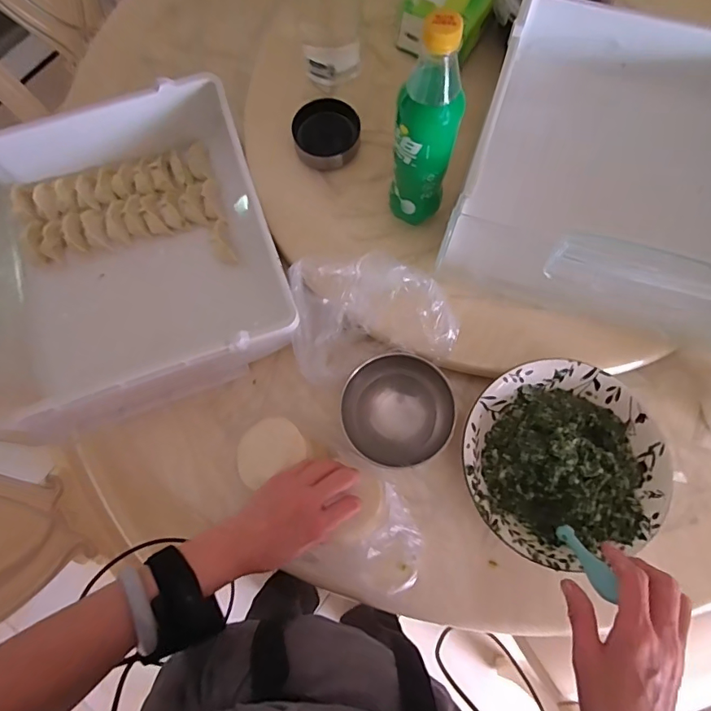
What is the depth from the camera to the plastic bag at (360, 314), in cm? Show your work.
Opposite edges: (295, 329), (459, 329)
Actual span across the view ≈ 18.1 cm
Span in the image = 459 − 295 = 164 px
Focal length ≈ 470 px
Distance from the camera = focal length × actual span / span in the image = 470 × 18.1 / 164 = 51.9 cm
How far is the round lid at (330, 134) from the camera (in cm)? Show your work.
Opposite edges: (325, 98), (325, 171)
Actual span across the view ≈ 9.2 cm
Span in the image = 171 − 98 = 73 px
Distance from the camera = focal length × actual span / span in the image = 470 × 9.2 / 73 = 59.2 cm
